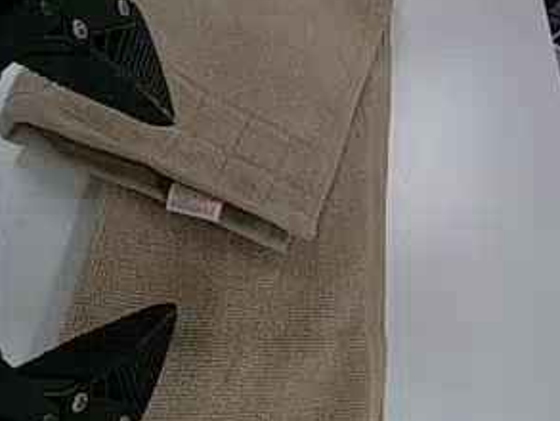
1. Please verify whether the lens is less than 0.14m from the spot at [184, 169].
no
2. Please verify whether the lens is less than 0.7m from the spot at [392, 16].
yes
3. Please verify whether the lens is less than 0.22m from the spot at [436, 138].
no
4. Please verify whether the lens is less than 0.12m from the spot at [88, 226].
no
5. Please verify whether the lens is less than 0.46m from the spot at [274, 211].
yes
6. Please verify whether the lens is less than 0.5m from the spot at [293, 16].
yes
